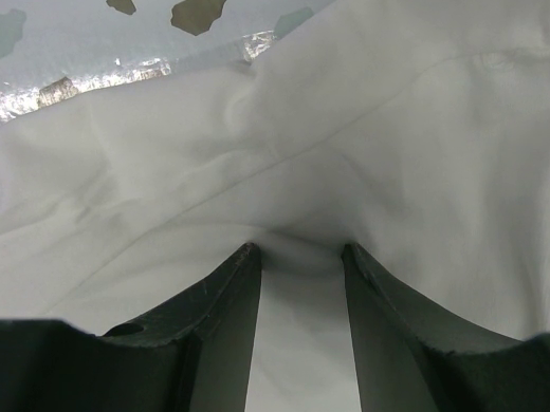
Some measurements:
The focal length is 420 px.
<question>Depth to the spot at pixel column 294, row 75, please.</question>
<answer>12.6 cm.</answer>
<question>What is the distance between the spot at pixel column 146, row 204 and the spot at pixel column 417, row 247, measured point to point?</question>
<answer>9.4 cm.</answer>
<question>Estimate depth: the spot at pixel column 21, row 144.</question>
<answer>14.2 cm.</answer>
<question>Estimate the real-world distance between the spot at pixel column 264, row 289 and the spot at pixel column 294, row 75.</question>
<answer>7.6 cm.</answer>
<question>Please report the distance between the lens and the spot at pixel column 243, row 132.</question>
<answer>13.3 cm.</answer>
